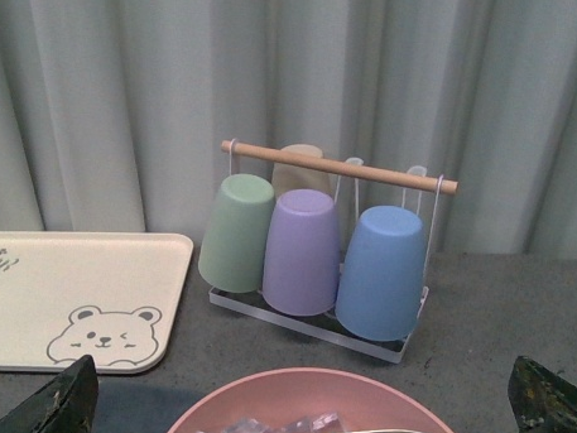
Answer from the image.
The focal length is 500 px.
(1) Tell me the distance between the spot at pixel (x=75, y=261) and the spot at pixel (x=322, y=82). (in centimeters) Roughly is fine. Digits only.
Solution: 40
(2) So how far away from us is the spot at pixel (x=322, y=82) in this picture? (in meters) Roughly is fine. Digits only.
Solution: 0.62
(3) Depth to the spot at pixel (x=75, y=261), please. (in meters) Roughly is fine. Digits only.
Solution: 0.65
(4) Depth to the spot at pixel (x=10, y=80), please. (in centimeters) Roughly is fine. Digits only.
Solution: 62
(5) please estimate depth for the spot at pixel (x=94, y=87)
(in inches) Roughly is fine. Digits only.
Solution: 23
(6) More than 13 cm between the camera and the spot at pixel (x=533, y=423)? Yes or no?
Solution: no
